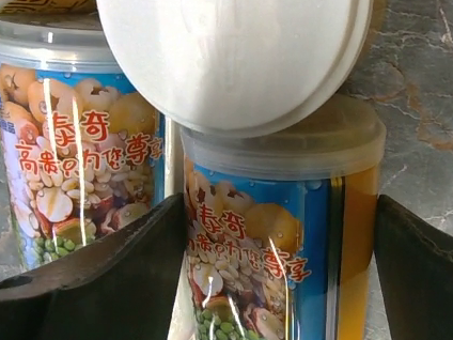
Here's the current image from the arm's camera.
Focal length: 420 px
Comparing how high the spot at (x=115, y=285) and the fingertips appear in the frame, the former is lower.
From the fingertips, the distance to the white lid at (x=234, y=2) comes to 3 inches.
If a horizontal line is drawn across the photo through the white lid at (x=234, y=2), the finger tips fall below it.
